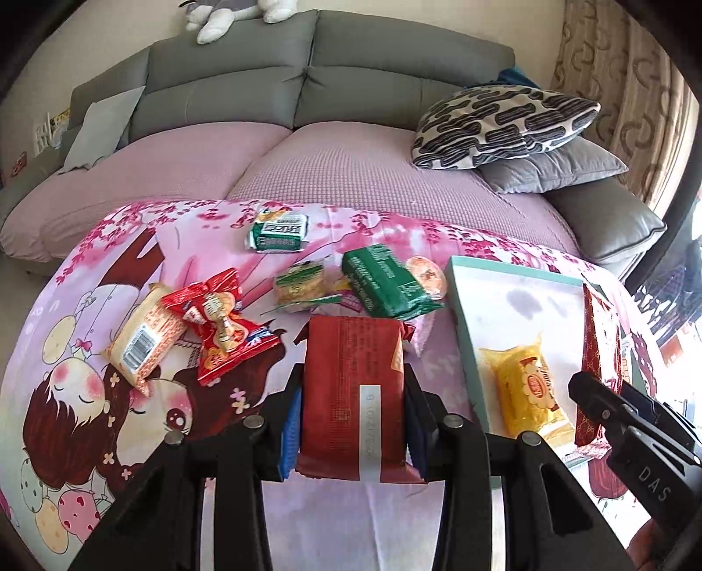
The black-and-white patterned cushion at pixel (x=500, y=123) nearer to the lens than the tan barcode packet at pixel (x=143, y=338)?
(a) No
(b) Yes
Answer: (a)
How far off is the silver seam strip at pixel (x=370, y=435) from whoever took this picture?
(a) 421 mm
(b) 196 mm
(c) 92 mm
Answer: (c)
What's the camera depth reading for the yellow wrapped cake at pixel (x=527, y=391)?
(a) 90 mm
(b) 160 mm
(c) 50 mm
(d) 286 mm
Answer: (b)
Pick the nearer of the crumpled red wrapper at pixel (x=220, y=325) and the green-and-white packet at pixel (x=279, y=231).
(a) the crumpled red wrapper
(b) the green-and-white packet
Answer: (a)
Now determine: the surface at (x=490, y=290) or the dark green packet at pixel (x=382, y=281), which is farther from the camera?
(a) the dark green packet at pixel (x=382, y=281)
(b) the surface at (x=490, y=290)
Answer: (b)
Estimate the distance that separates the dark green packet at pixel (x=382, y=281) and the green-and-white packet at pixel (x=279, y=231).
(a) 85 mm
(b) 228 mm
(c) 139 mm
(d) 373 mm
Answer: (c)
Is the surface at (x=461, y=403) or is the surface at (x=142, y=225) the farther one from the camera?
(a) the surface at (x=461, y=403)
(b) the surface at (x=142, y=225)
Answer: (b)
